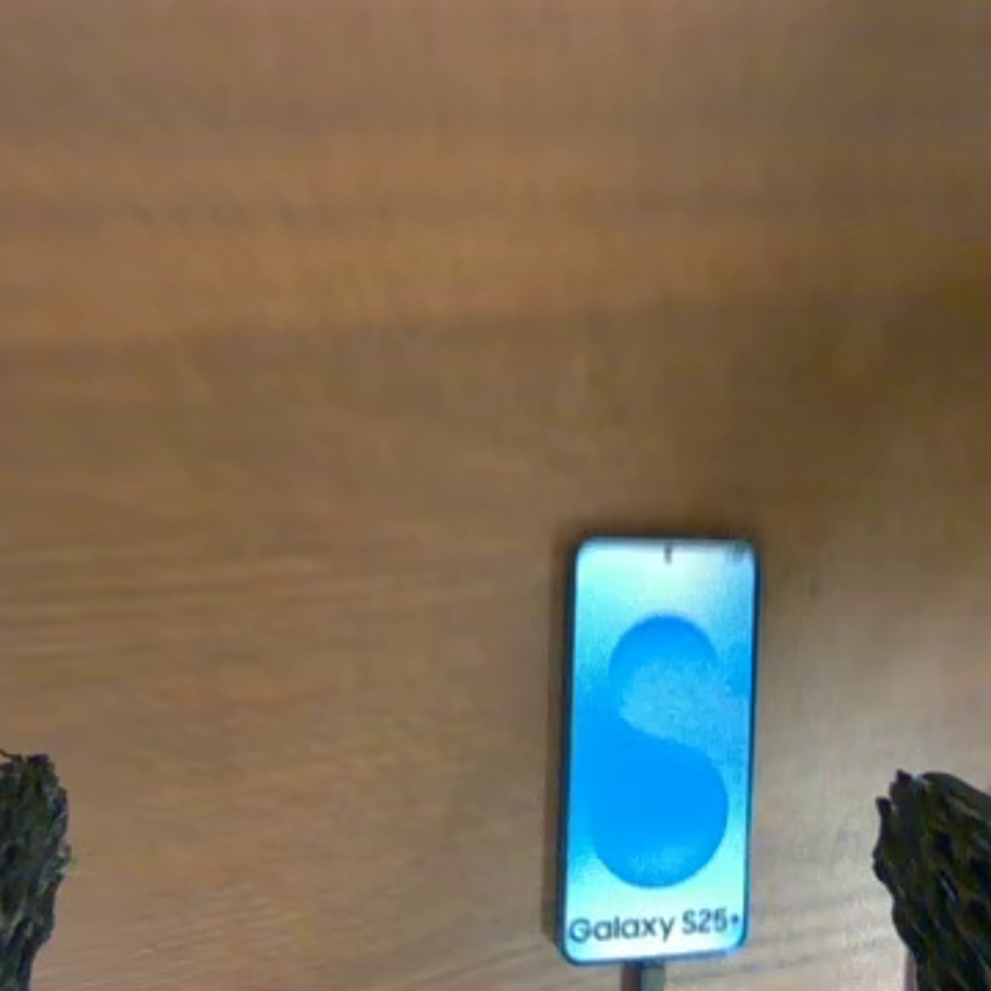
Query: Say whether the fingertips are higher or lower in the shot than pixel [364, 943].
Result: higher
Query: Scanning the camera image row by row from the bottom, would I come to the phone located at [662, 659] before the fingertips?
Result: no
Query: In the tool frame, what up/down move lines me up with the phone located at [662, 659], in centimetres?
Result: 13.4 cm down
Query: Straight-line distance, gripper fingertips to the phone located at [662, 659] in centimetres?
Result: 25.7 cm
